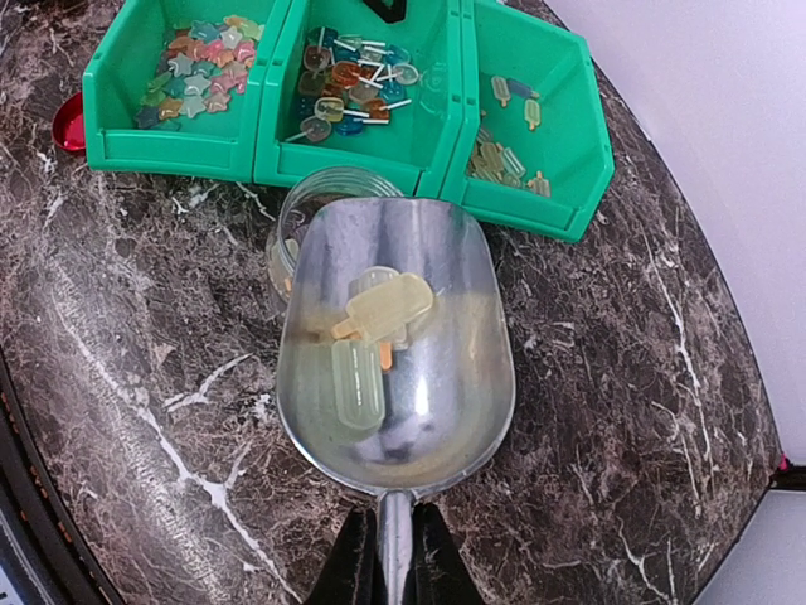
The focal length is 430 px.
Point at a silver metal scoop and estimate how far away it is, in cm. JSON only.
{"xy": [448, 387], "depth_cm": 11.2}
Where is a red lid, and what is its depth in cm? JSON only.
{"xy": [68, 122], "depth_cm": 27.7}
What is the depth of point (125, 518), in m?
0.234
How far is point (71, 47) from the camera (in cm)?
29.2
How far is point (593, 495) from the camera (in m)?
0.330
